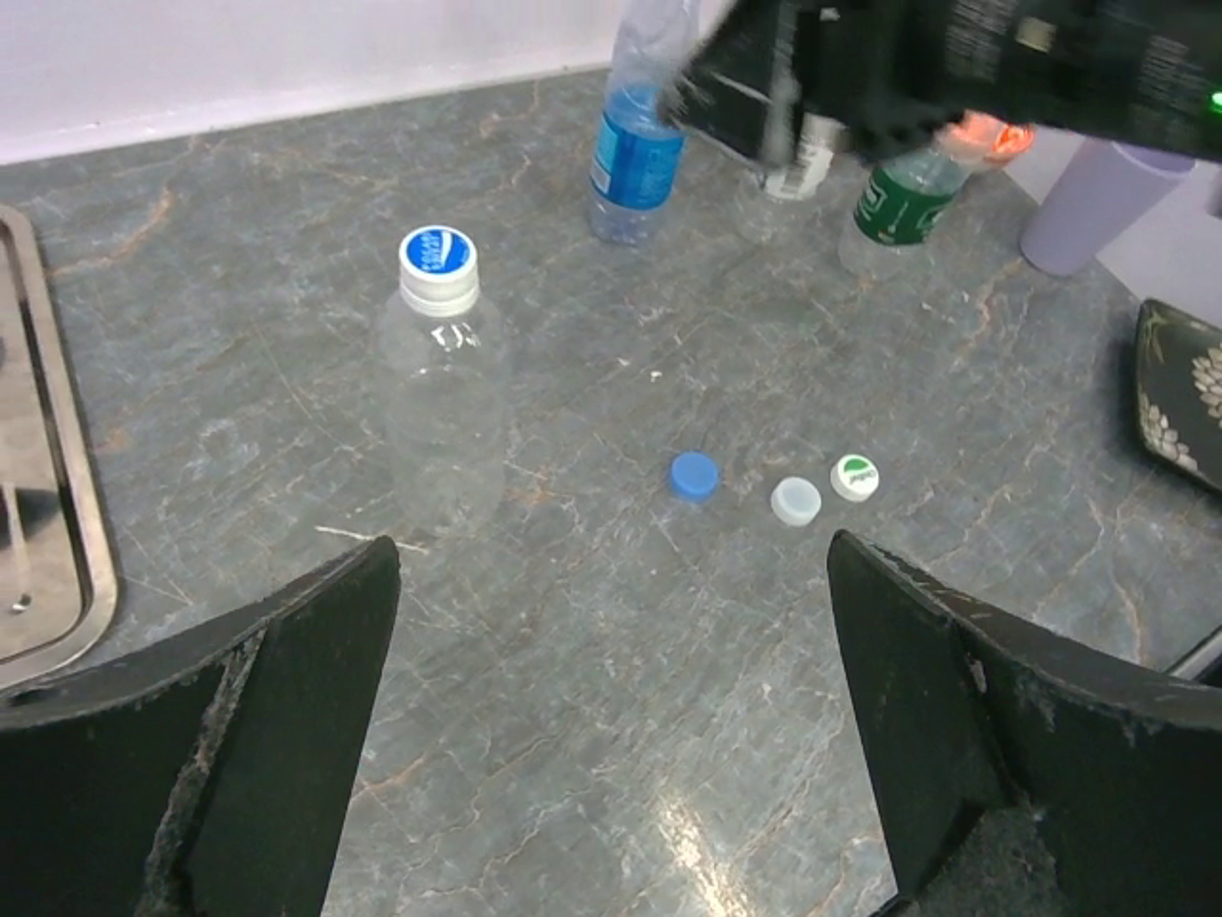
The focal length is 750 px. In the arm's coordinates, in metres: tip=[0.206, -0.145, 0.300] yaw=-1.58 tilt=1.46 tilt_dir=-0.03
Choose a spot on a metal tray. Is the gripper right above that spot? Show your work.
Metal tray: pixel (58, 568)
Where the gripper would land: (519, 797)
Offset right in the picture ≈ -0.258 m
Offset up in the picture ≈ 0.107 m
Picture right, in the arm's axes = (cos(yaw), sin(yaw)) = (cos(-1.58), sin(-1.58)) = (-0.009, -1.000)
Picture up, in the arm's axes = (-sin(yaw), cos(yaw)) = (1.000, -0.009)
Move = offset right * picture right + offset up * picture up = -0.258 * (-0.009, -1.000) + 0.107 * (1.000, -0.009) = (0.109, 0.257) m
Goal = tip + move = (0.206, -0.145) + (0.109, 0.257) = (0.315, 0.112) m
Distance to move = sqrt(0.109^2 + 0.257^2) = 0.279 m
Lined up (within 0.02 m)? 0.279 >= 0.02, so no
